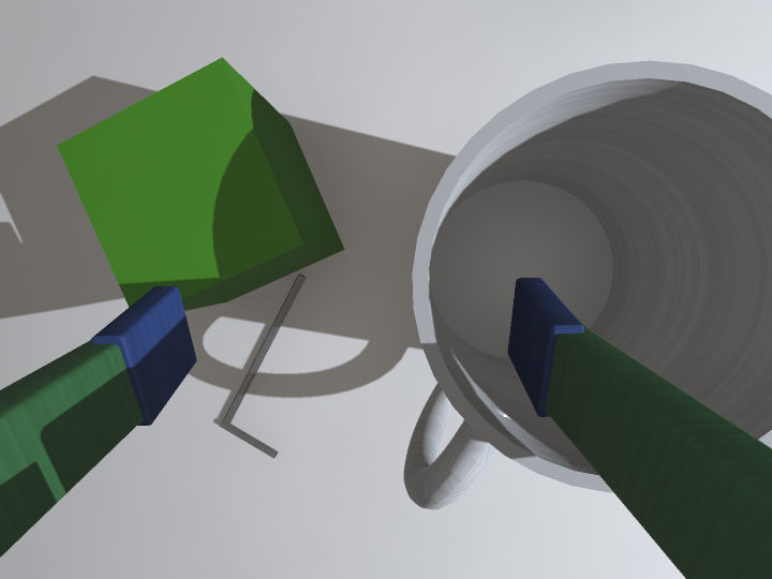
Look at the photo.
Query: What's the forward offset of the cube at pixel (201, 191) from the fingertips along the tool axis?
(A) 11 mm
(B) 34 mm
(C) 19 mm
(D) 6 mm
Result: (B)
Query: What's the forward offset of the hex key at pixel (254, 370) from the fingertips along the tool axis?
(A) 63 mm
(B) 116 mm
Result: (A)
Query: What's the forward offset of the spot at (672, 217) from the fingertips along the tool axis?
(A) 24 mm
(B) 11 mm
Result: (A)
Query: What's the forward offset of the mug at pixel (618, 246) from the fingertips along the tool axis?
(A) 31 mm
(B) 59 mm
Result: (B)
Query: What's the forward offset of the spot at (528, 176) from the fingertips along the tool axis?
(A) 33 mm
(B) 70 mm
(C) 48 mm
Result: (B)
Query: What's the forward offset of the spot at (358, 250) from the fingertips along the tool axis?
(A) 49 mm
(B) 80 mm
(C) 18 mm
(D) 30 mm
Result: (B)
